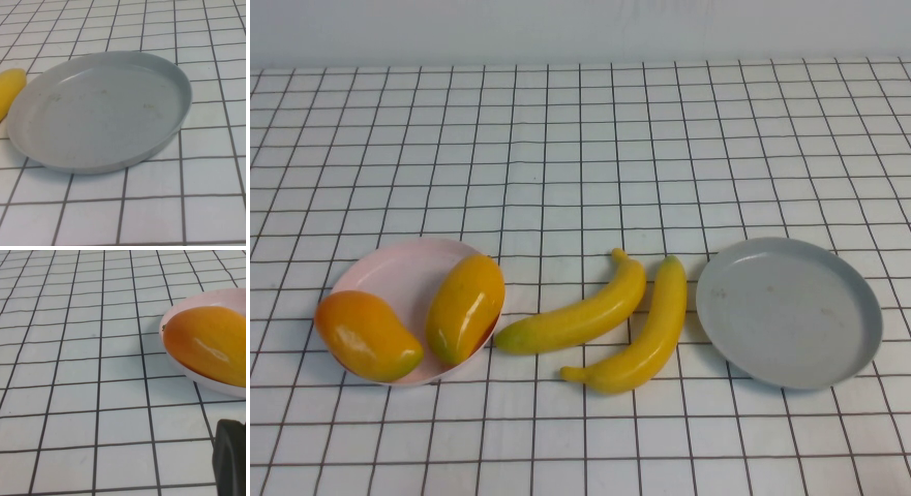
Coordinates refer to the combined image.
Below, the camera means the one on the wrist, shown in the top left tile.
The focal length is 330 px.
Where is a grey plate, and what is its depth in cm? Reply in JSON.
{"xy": [98, 110], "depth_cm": 33.8}
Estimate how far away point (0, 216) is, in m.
0.257
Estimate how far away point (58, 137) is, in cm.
31.4
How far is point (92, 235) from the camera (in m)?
0.238
